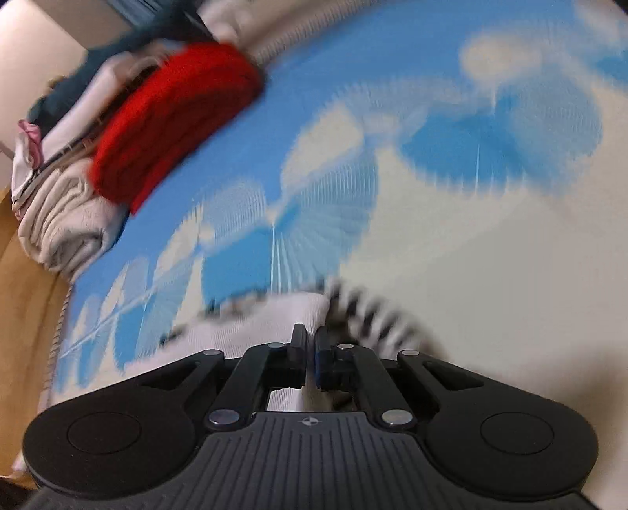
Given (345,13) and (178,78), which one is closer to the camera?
(178,78)

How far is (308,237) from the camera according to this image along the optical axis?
303 mm

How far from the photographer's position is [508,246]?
0.571 ft

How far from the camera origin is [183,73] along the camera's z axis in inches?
22.35

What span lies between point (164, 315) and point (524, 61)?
63.1 cm

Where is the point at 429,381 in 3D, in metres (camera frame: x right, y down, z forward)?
(0.032, 0.032, 0.070)

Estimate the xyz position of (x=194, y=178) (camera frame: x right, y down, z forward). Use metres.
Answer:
(-0.278, -0.202, 0.626)

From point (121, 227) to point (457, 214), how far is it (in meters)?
1.012

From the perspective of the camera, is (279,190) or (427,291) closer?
(427,291)

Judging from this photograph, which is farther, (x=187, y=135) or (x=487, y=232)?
(x=187, y=135)

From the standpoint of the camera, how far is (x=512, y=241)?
0.173 m

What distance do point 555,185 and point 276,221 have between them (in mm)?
299

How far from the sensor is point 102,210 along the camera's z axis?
2.544 ft

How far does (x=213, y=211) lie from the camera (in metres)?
0.470

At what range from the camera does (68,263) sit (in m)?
0.906

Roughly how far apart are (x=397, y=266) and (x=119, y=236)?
951 mm

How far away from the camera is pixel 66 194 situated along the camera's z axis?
0.736m
